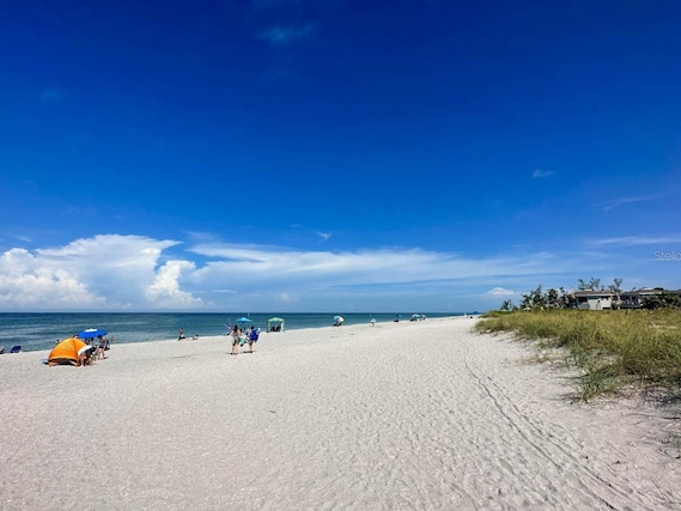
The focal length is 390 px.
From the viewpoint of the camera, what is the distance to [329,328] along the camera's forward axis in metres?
55.2

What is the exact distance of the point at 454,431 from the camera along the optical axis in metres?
6.76

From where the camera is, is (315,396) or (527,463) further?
(315,396)

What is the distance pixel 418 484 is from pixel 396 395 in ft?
16.0

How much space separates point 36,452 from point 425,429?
6632mm

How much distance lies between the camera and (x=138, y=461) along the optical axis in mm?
5916

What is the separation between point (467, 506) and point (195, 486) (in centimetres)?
337

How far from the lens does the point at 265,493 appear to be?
15.8 ft

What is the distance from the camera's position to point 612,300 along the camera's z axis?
192ft

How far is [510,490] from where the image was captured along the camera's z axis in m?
4.61

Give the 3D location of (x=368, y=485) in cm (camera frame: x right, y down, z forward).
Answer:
(34, 292, 496)

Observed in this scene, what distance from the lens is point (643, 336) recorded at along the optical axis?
9.04 metres

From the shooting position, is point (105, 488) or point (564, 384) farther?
point (564, 384)

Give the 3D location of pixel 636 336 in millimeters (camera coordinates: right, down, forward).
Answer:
(6822, 1901, 9260)

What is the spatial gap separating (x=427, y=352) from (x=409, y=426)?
11745 mm

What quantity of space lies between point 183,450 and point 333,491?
2.90 meters

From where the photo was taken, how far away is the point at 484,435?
645 centimetres

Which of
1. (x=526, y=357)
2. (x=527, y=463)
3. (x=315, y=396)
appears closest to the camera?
(x=527, y=463)

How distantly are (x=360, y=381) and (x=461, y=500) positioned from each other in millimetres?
7595

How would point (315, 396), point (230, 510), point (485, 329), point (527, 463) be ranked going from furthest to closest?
point (485, 329), point (315, 396), point (527, 463), point (230, 510)

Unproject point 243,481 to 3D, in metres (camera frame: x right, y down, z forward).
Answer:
(-1.30, 3.02, 5.15)

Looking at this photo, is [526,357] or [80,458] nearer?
[80,458]

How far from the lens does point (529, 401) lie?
8.10 meters
